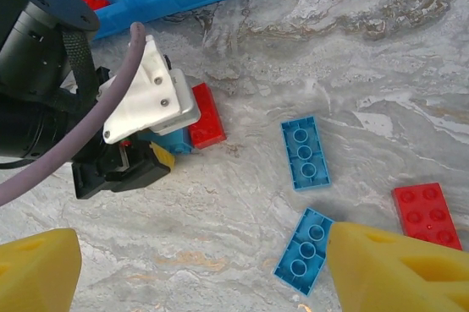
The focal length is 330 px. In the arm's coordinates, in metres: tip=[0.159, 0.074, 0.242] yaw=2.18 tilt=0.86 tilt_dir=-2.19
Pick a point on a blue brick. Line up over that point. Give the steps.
Blue brick: pixel (300, 264)
Spot straight below the gripper: (294, 237)
Gap right in the picture ~ 0.003 m
Gap up in the picture ~ -0.020 m
Picture right, in the arm's axes = (cos(yaw), sin(yaw)) = (cos(2.18), sin(2.18)) = (-0.572, 0.820)
Picture up, in the arm's axes = (-sin(yaw), cos(yaw)) = (-0.820, -0.572)
Move = gap right * picture right + gap up * picture up = 0.003 * (-0.572, 0.820) + (-0.020) * (-0.820, -0.572) = (0.015, 0.014) m
Target = tip + move = (0.159, 0.074) + (0.015, 0.014) = (0.174, 0.088) m
Length of the move = sqrt(0.015**2 + 0.014**2) = 0.021 m
Lined up before moving (within 0.02 m)? 0.021 >= 0.02, so no
